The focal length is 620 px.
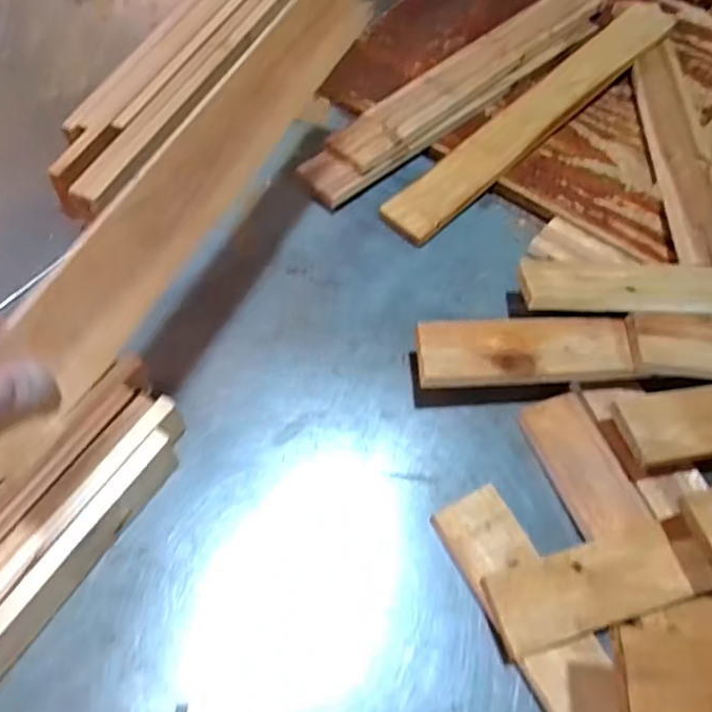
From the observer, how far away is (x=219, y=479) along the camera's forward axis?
521 mm

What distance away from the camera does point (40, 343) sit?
1.200 feet

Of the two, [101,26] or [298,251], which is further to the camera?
[101,26]

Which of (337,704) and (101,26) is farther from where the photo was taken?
(101,26)

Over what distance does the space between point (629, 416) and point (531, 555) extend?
0.145 meters

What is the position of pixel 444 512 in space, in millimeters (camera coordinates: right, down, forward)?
(73, 129, 512)

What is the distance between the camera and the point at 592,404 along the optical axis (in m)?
0.567

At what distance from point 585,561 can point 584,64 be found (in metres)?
0.609

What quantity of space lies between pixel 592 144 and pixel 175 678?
2.298ft

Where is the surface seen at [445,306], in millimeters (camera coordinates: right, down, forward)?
(90, -50, 627)

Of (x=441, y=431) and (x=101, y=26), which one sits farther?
(x=101, y=26)

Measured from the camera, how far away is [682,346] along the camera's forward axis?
56.5 centimetres

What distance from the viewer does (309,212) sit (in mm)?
656

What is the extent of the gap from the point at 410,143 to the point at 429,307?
197 mm

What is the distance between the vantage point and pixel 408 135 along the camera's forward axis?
679mm

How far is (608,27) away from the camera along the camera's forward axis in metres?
0.805

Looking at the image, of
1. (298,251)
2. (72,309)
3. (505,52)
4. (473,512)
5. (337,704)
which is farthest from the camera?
(505,52)

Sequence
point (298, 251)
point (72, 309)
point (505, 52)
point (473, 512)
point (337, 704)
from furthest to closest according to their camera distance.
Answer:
point (505, 52) → point (298, 251) → point (473, 512) → point (337, 704) → point (72, 309)

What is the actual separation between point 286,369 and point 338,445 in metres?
0.089

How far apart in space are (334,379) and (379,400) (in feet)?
0.151

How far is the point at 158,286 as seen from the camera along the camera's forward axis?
0.428m

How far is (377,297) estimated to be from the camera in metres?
0.629

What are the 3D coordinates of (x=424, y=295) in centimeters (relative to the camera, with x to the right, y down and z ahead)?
(6.9, -6.2, 63.4)
